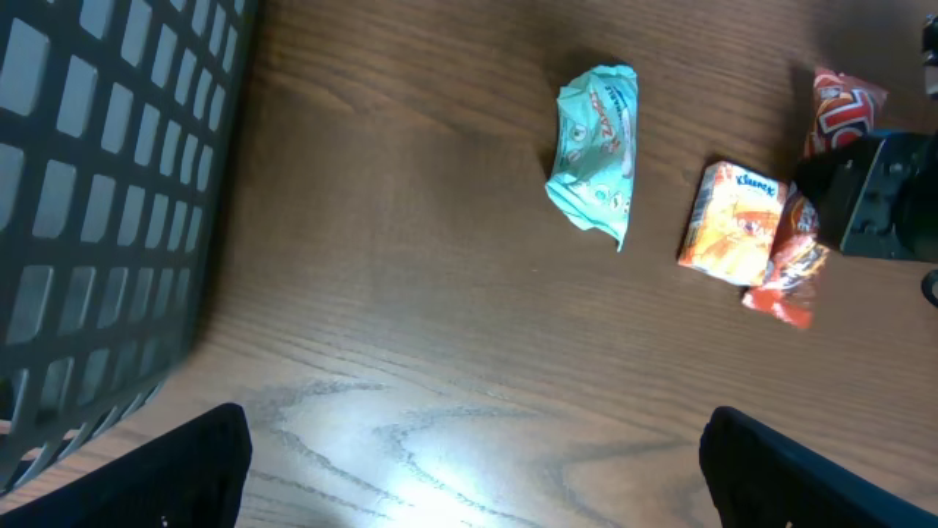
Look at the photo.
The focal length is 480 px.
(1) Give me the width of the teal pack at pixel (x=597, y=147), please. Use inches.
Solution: About 2.0 inches across.
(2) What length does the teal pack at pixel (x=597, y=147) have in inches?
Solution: I'd say 4.3 inches.
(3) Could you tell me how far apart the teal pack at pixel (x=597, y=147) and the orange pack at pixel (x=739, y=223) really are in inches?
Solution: That's roughly 4.3 inches.
